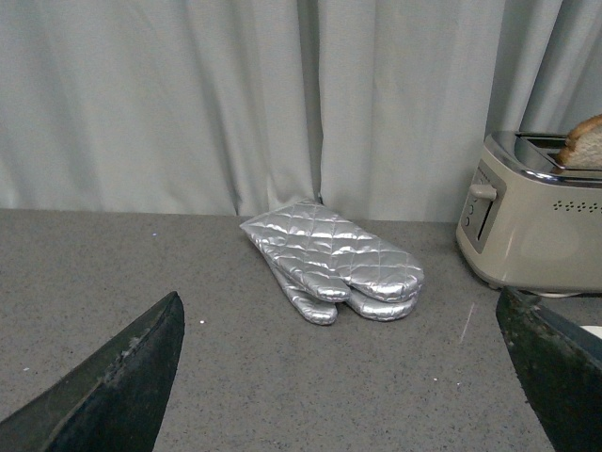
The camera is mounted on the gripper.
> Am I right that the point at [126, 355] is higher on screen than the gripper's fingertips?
No
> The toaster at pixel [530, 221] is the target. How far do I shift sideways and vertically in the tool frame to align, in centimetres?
27.3 cm to the right, 15.1 cm down
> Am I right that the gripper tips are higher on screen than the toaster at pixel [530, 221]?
No
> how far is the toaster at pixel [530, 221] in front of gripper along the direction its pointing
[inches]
Approx. 12.7 in
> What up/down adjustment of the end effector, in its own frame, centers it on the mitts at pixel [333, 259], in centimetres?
23.8 cm down
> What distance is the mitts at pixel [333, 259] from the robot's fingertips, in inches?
Approx. 17.3 in
